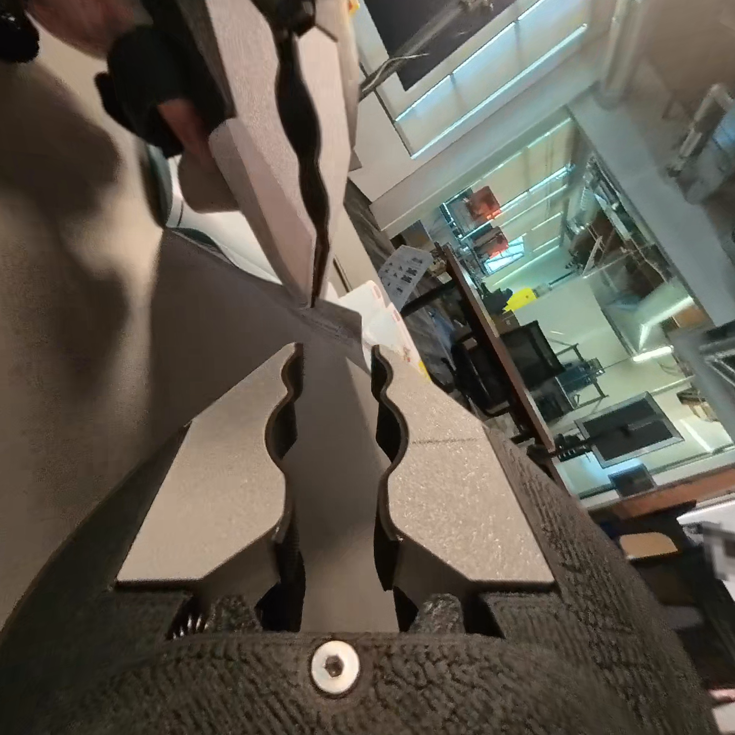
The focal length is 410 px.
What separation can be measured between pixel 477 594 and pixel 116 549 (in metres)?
0.059

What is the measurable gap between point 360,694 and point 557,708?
22mm

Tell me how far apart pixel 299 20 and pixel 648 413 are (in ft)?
6.786

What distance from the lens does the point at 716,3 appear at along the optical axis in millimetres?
3399

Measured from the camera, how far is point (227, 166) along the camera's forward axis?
0.132m

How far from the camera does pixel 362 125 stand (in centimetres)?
429.7

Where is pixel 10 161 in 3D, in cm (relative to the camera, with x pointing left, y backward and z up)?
(13.0, -14.1, 7.4)

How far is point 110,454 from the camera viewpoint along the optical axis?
0.120 meters

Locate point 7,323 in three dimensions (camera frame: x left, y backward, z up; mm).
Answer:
(107, -112, 12)

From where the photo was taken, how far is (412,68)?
2.065m

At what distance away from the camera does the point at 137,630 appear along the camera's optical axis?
0.176 feet

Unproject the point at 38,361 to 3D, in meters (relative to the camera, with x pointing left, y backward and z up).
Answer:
(0.100, -0.114, 0.001)

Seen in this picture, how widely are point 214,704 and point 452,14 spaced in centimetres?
89.8

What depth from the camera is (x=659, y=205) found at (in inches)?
176.90

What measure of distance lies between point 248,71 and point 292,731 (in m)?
0.160

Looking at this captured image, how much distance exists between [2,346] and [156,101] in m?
0.090

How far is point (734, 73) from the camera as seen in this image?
3.601 meters

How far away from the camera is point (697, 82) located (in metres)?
4.022
